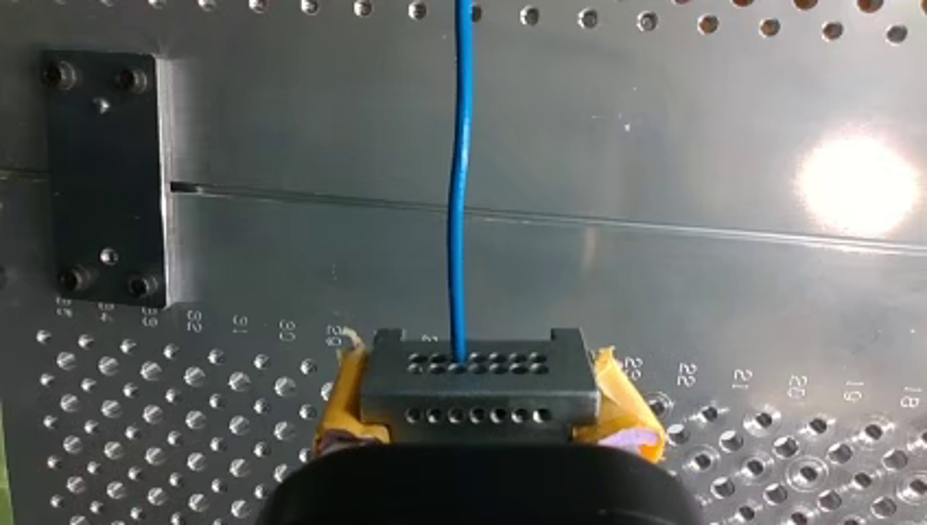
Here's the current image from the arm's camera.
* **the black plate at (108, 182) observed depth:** 26 cm.
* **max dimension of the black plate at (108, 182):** 10 cm.
